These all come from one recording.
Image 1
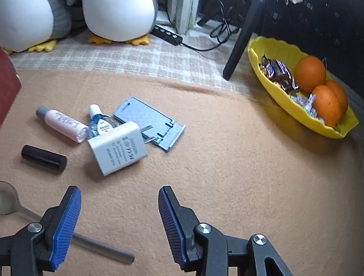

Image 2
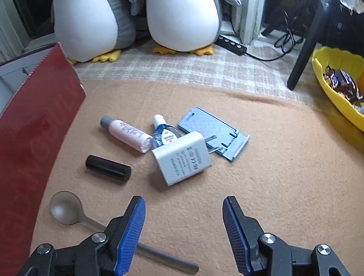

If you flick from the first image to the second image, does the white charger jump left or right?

right

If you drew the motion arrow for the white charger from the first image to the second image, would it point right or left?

right

